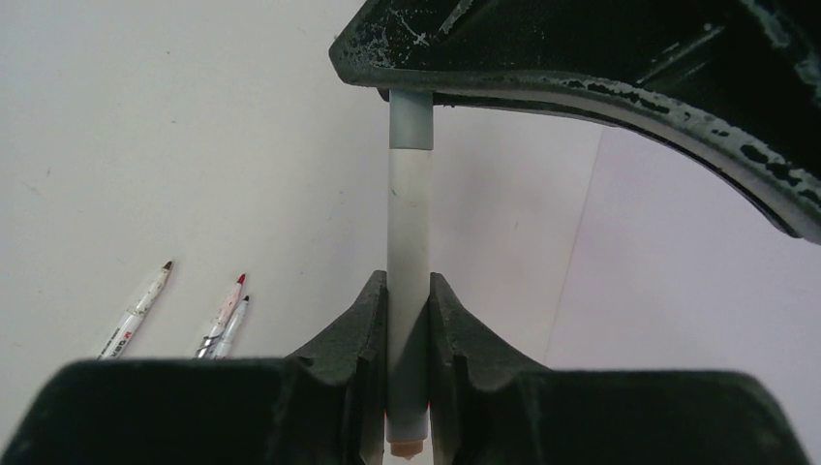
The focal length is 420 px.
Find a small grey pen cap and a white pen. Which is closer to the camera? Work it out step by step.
Small grey pen cap: pixel (411, 104), depth: about 11.5 cm
White pen: pixel (137, 310), depth: about 23.6 cm
Compare the depths: 11.5 < 23.6
Answer: small grey pen cap
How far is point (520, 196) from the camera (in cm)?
51.2
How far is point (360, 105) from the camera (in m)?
0.329
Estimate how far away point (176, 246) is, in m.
0.250
